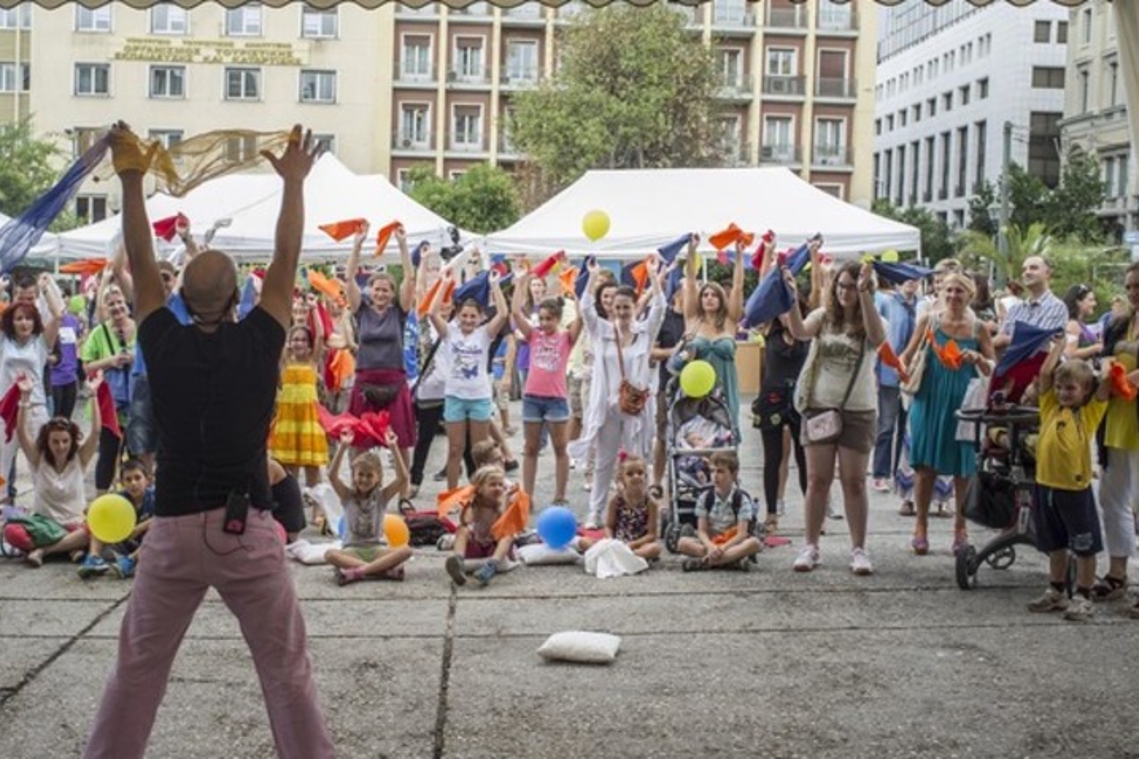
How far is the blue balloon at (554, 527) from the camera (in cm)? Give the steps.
Opposite edges: (556, 505), (556, 550)
Physical size: about 27.5 cm
Apparent size = 550 - 505 = 45 px
Focal length: about 1550 px
Depth = focal length * physical size / apparent size = 1550 * 27.5 / 45 = 947.2 cm
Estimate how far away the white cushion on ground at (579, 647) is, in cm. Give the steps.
Opposite edges: (540, 645), (620, 649)
Physical size: about 36.1 cm
Apparent size = sqrt((620 - 540)^2 + (649 - 645)^2) = 80 px
Depth = focal length * physical size / apparent size = 1550 * 36.1 / 80 = 699.4 cm
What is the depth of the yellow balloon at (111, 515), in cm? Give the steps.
Opposite edges: (86, 520), (136, 520)
Physical size: about 26.7 cm
Apparent size = 136 - 86 = 50 px
Depth = focal length * physical size / apparent size = 1550 * 26.7 / 50 = 827.7 cm
